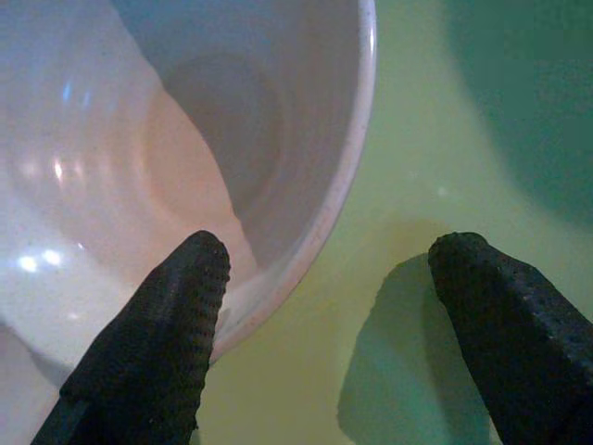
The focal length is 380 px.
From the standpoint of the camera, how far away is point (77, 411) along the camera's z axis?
0.184ft

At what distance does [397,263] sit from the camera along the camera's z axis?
0.392 ft

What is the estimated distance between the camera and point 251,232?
0.382ft

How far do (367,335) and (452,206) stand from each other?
0.158 feet

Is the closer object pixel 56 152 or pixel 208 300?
pixel 208 300

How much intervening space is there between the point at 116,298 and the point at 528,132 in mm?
139

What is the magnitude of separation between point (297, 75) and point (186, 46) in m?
0.052

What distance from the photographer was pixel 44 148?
0.138 m

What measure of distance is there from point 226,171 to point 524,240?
0.315 ft

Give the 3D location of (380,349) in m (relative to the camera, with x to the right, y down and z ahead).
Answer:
(0.025, 0.037, 0.113)

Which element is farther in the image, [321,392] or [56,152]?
[56,152]

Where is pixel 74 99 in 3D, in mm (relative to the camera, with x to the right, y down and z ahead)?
(-84, -47, 141)

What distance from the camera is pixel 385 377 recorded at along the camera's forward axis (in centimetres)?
10.8

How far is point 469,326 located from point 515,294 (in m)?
0.019

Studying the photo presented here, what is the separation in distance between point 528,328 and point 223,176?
0.102m

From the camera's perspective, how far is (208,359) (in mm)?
82

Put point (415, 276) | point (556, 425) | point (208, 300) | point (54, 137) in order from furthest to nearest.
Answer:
1. point (54, 137)
2. point (415, 276)
3. point (208, 300)
4. point (556, 425)

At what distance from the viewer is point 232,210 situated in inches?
5.02

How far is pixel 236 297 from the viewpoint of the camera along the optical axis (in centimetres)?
9.9

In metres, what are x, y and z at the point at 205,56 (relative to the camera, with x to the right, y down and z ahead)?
(-0.034, -0.061, 0.136)

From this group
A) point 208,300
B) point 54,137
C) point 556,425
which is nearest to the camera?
point 556,425

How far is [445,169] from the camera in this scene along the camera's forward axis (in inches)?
4.86

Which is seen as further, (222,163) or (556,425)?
(222,163)
